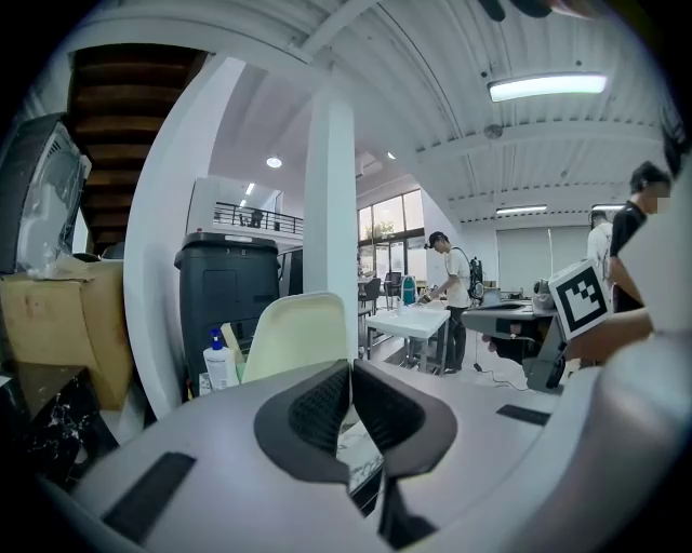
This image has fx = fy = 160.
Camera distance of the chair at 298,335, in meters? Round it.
It's about 0.14 meters away.
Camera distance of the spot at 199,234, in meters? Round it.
It's about 0.58 meters away.
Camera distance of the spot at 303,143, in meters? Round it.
It's about 3.68 meters away.
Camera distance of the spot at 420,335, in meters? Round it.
It's about 0.91 meters away.
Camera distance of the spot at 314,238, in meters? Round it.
It's about 0.83 meters away.
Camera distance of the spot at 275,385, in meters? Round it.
It's about 0.07 meters away.
